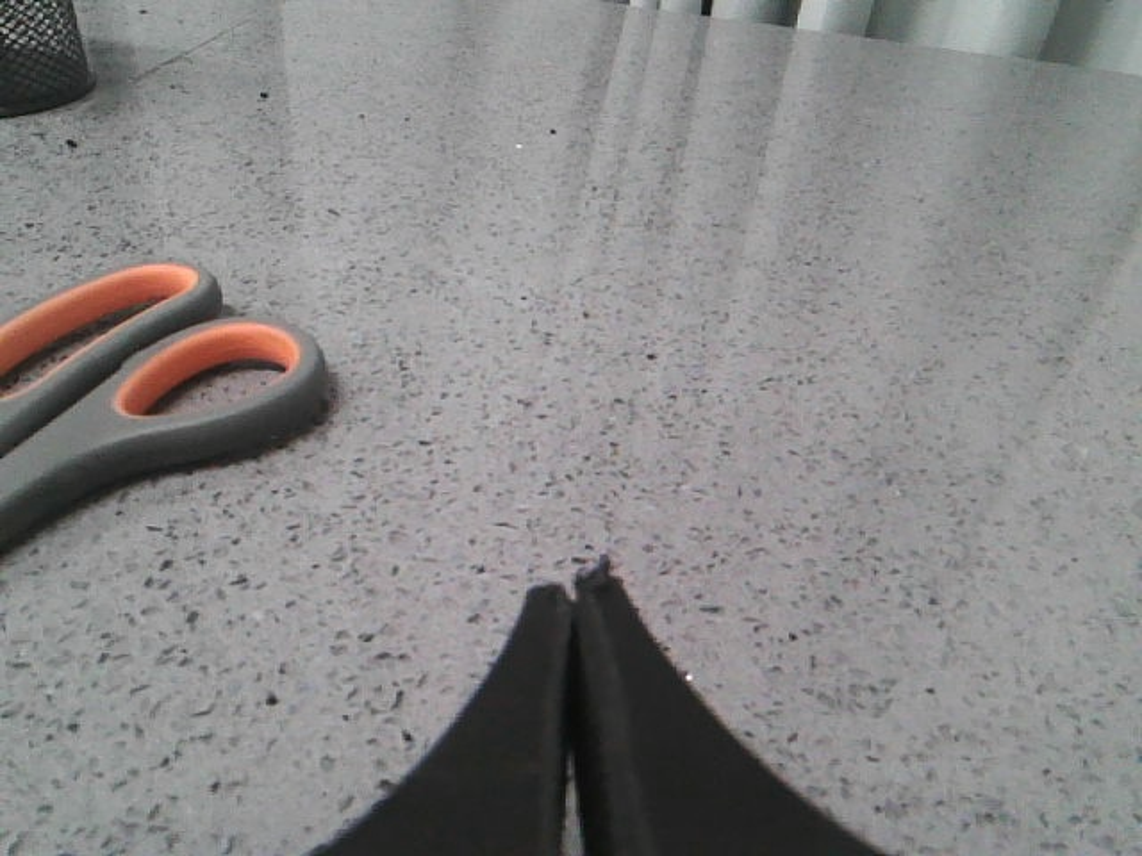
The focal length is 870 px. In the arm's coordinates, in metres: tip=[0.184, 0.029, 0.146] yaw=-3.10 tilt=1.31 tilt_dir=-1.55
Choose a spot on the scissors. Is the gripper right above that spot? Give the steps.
Scissors: pixel (81, 428)
Spot straight below the gripper: (568, 803)
Gap right in the image ≈ -0.101 m
Gap up in the image ≈ 0.072 m
Image right, in the arm's axes = (cos(yaw), sin(yaw)) = (cos(-3.10), sin(-3.10)) = (-0.999, -0.042)
Image up, in the arm's axes = (-sin(yaw), cos(yaw)) = (0.042, -0.999)
Move = gap right × image right + gap up × image up = -0.101 × (-0.999, -0.042) + 0.072 × (0.042, -0.999) = (0.104, -0.068) m
Target = tip + move = (0.184, 0.029) + (0.104, -0.068) = (0.288, -0.039) m
Length of the move = √(0.104² + (-0.068)²) = 0.124 m
Lined up (within 0.02 m)? 0.124 ≥ 0.02, so no
